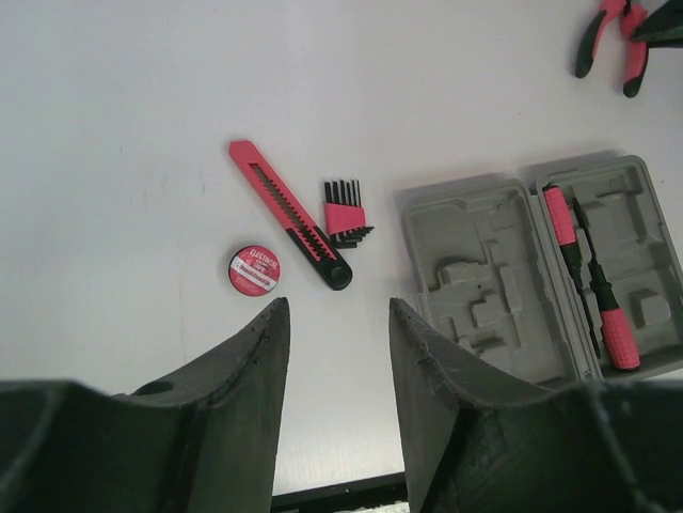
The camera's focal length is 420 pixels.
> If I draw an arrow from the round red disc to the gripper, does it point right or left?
right
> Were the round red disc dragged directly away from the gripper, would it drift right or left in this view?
left
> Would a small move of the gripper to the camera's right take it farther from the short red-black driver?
no
